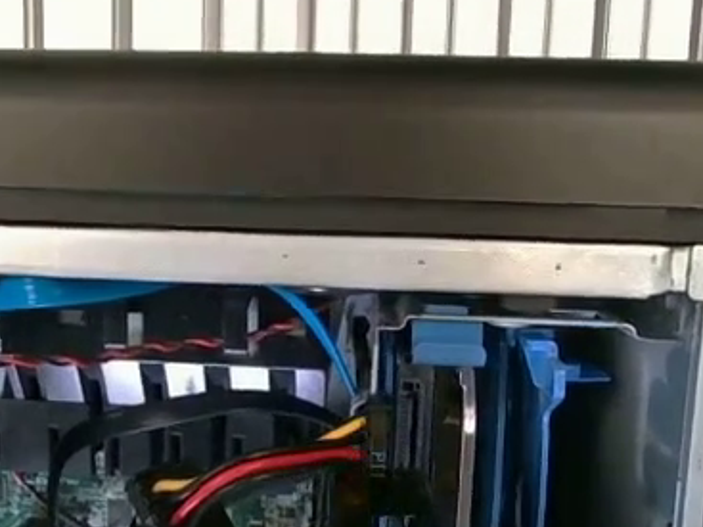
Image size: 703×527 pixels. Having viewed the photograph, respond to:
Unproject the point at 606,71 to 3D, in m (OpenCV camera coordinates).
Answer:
(0.051, -0.039, 0.155)

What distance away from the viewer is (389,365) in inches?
6.89

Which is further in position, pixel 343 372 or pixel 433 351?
pixel 343 372

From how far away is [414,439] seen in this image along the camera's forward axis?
0.578 ft

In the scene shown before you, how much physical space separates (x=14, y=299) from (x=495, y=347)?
12.3cm

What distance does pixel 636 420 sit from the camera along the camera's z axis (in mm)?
203

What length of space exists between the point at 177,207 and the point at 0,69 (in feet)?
0.157

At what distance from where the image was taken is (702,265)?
154 mm

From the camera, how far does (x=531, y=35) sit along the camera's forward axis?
0.317 m

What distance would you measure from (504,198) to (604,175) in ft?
0.065

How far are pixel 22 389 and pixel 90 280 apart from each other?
90 millimetres

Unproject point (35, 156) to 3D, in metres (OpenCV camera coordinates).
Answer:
(-0.066, -0.022, 0.154)

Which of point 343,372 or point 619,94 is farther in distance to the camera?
point 343,372

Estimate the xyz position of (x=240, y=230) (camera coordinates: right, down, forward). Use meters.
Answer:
(-0.023, -0.007, 0.156)

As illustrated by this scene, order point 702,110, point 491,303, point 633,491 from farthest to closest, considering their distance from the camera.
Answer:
point 633,491 → point 491,303 → point 702,110

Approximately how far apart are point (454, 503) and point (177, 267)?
8.6 centimetres

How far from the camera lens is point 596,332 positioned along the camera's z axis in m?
0.211

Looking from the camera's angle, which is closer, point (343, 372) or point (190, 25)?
point (343, 372)

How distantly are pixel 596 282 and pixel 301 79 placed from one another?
2.85 inches

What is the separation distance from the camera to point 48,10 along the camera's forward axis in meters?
0.319

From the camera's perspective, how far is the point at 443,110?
0.498 ft

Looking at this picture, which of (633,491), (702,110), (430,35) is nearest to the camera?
(702,110)

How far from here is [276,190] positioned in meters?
0.153
